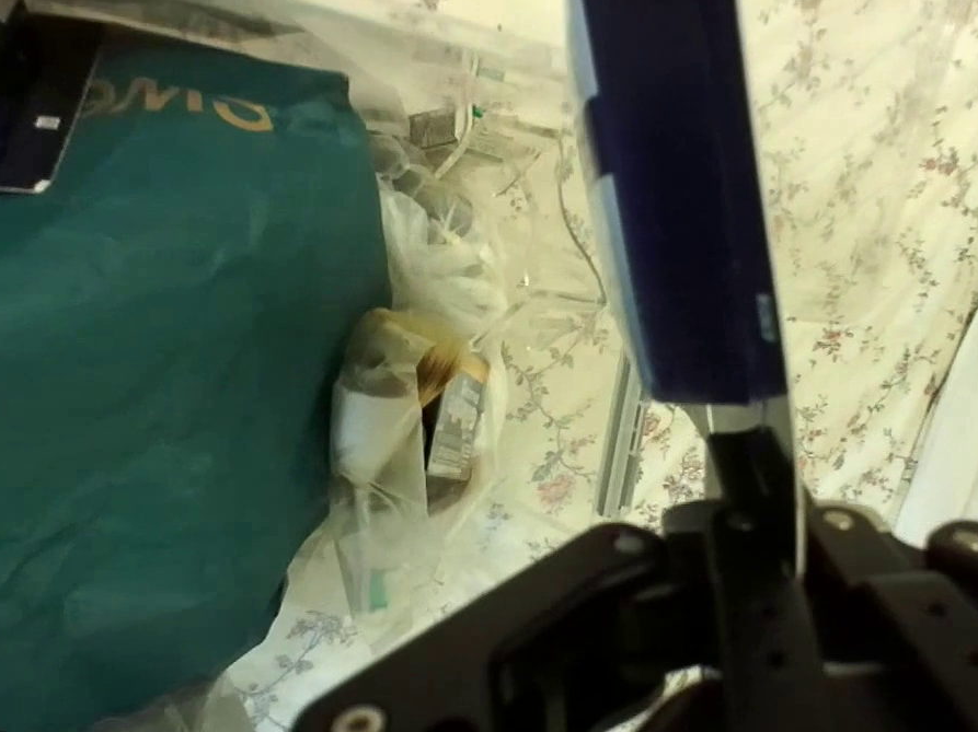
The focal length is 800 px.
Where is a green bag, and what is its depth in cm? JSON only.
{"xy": [133, 303], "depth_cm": 28.6}
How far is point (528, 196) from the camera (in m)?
0.542
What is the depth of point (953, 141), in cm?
93.5
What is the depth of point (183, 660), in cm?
36.1
